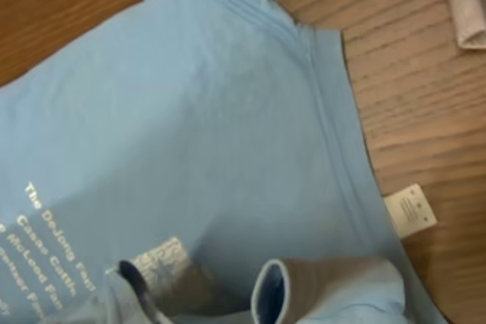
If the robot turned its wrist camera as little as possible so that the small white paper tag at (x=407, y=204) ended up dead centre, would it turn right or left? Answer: Right.
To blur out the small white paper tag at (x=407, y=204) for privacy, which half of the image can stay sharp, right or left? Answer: Left.
